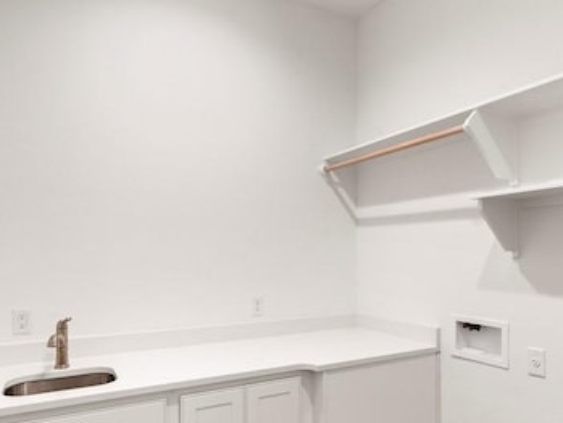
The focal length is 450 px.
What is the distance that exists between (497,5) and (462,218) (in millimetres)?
955

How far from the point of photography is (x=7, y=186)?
1.96 metres

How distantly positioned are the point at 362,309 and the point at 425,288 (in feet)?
1.78

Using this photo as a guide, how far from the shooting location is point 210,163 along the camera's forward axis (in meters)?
2.43

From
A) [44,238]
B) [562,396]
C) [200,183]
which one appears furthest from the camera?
[200,183]

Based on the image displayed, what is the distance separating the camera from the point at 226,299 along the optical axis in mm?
2388

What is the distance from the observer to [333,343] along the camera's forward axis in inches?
90.4

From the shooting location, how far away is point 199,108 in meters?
2.43

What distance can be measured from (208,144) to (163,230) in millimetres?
519

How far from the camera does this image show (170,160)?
2321 millimetres

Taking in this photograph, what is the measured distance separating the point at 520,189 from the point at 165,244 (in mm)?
1596

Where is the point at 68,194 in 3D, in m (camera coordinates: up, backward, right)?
(0.07, -2.07, -0.97)

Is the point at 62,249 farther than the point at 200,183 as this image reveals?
No

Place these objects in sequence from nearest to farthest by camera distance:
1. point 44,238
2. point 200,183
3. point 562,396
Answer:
point 562,396 → point 44,238 → point 200,183

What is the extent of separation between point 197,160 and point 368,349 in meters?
1.30

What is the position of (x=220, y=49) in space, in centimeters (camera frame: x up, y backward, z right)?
(85, -254, -33)

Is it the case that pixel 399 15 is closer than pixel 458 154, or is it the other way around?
pixel 458 154

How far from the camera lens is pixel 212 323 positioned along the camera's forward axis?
2332 mm

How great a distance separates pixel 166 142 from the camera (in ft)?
7.63

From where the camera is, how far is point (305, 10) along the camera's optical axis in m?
2.86

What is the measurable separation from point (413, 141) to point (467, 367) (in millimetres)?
1101

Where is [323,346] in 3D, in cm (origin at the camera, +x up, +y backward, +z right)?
(-69, -222, 21)

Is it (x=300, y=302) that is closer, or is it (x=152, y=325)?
(x=152, y=325)
